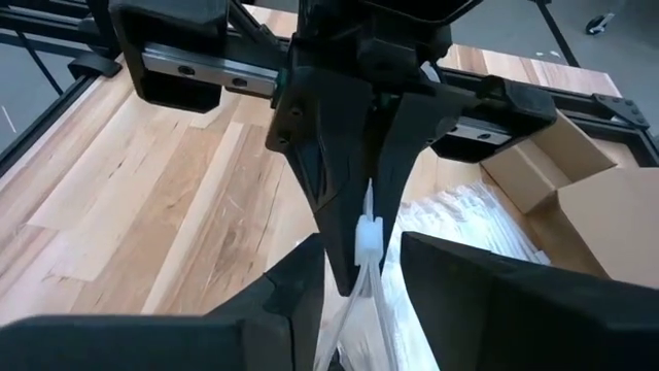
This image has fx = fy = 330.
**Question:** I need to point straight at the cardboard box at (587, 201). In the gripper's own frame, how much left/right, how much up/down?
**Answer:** 24.4 cm right, then 7.3 cm down

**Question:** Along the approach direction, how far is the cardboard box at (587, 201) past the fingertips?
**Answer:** approx. 20.8 cm

